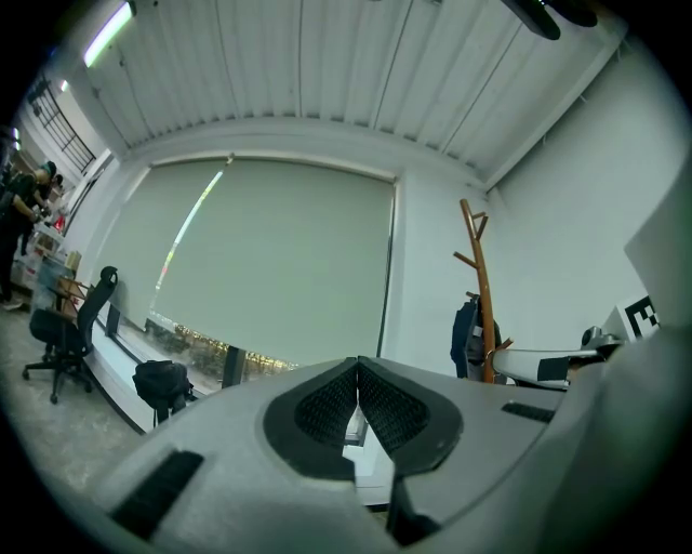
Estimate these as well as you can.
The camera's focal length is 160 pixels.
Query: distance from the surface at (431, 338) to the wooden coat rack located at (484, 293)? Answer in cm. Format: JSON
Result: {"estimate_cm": 52.8}
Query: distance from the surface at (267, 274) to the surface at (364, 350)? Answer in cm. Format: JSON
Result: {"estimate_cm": 77.1}
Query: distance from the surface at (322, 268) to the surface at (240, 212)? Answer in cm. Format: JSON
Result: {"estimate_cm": 81.2}
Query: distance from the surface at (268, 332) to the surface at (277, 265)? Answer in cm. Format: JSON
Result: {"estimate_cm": 42.3}
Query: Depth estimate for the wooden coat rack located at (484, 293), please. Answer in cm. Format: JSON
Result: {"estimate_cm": 42.0}
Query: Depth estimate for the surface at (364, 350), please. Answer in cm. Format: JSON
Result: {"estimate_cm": 93.5}
